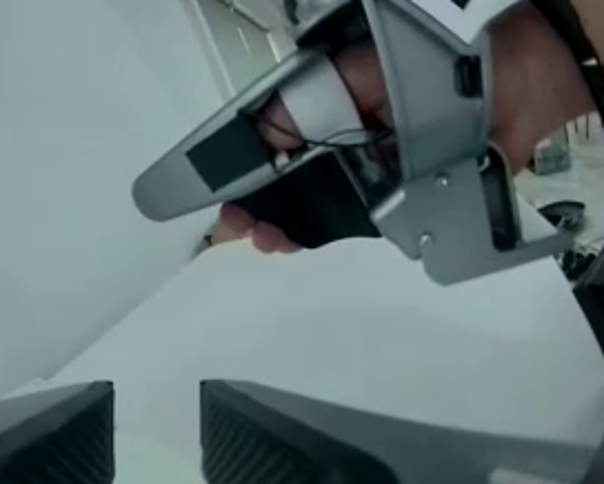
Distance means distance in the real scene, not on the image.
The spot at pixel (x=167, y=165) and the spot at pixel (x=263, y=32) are 4.823 m apart.
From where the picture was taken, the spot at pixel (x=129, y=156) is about 0.778 m away.
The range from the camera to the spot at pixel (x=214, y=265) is 0.697 m.
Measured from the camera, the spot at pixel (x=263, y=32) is 4.087 m away.
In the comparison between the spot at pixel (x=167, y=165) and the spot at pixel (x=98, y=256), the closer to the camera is the spot at pixel (x=167, y=165).
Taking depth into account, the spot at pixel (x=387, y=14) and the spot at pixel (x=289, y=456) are 0.118 m apart.
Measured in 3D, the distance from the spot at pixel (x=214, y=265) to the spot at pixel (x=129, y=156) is 0.387 m.
